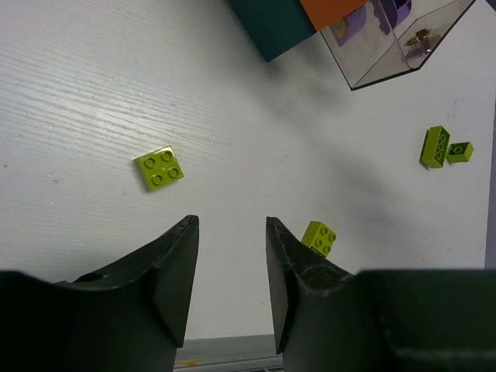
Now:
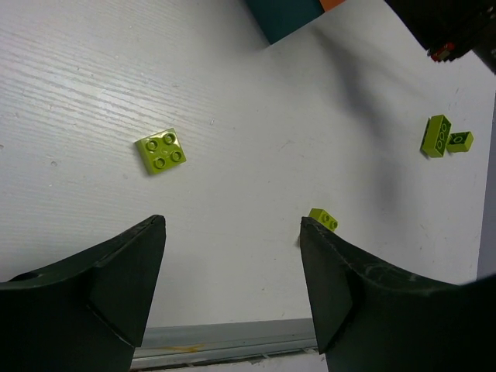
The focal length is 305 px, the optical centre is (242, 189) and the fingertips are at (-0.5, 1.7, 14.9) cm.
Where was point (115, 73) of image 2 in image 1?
[114, 93]
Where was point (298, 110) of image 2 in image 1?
[294, 125]
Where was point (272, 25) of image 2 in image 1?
[266, 44]
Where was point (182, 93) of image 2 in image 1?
[180, 111]
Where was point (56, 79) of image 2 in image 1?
[58, 101]
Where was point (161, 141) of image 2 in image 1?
[159, 158]
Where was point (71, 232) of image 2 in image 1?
[71, 248]
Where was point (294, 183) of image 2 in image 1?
[292, 196]
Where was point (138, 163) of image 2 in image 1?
[137, 179]
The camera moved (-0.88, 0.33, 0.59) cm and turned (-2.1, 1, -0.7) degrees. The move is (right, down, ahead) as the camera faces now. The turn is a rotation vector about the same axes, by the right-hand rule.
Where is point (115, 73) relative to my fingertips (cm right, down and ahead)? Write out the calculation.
Match in image 1: (114, 93)
Lens distortion: small
With the camera's turn undone = (114, 93) rotated by (2.1, -1, 0.7) degrees = (107, 78)
Disparity in x = 107 − 115 = -8 px, too small to triangulate
Depth ≈ 25.7 cm
Right of the camera ≈ -10.8 cm
Down from the camera ≈ -9.9 cm
From the fingertips = (right, down, depth) − fingertips = (-10.8, -9.9, 25.7) − (-0.5, 1.7, 14.9) = (-10.3, -11.6, 10.8) cm
Would the fingertips close on that exact spot? no
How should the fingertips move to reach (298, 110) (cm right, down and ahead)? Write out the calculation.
Match in image 1: (294, 125)
Lens distortion: small
With the camera's turn undone = (294, 125) rotated by (2.1, -1, 0.7) degrees = (290, 114)
Disparity in x = 290 − 298 = -8 px, too small to triangulate
Depth ≈ 36.3 cm
Right of the camera = (x − centre x) × depth ÷ focal length = (298 − 242) × 36.3 ÷ 305 = 6.7 cm
Down from the camera = (y − centre y) × depth ÷ focal length = (110 − 189) × 36.3 ÷ 305 = -9.4 cm
From the fingertips = (right, down, depth) − fingertips = (6.7, -9.4, 36.3) − (-0.5, 1.7, 14.9) = (7.2, -11.1, 21.4) cm
Would the fingertips close on that exact spot? no
